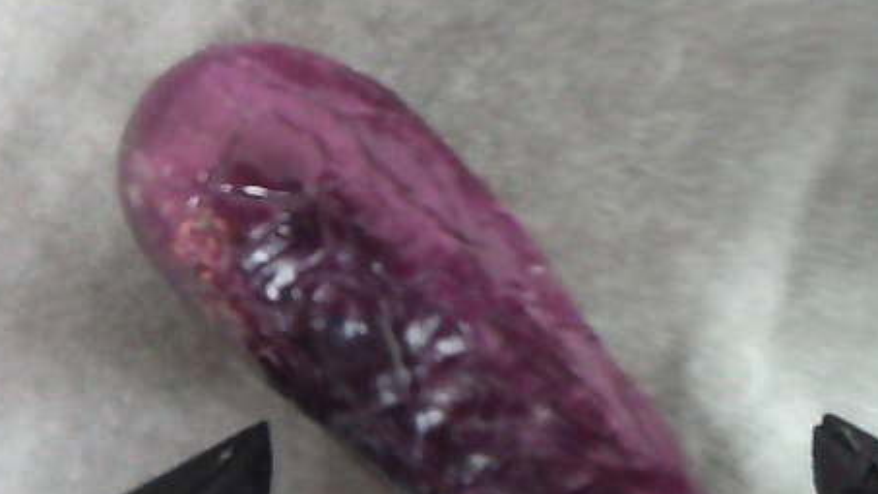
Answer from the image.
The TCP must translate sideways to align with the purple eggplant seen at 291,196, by 3.5 centimeters to the left.
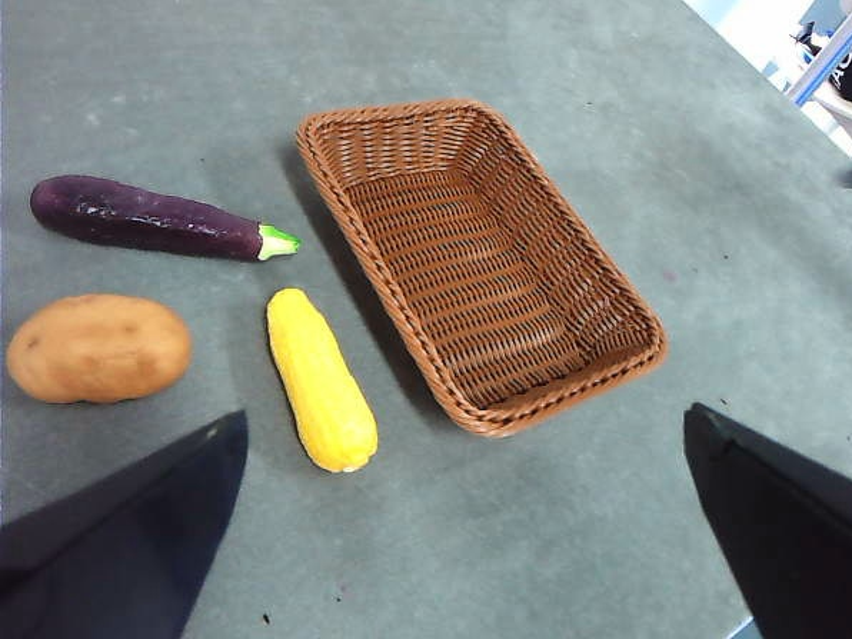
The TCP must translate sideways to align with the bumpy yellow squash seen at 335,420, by 7.9 centimeters to the left.
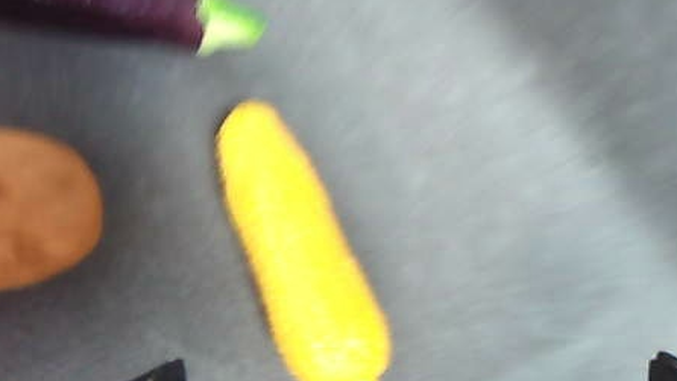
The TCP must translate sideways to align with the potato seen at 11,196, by 14.0 centimeters to the left.
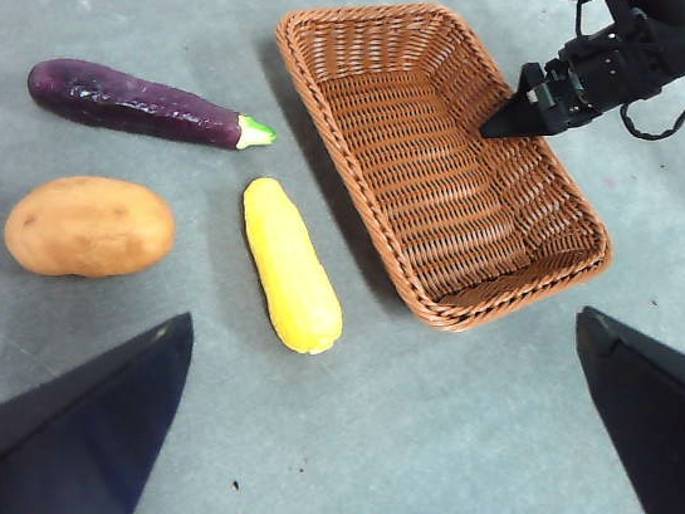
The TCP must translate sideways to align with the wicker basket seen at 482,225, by 8.2 centimeters to the right.
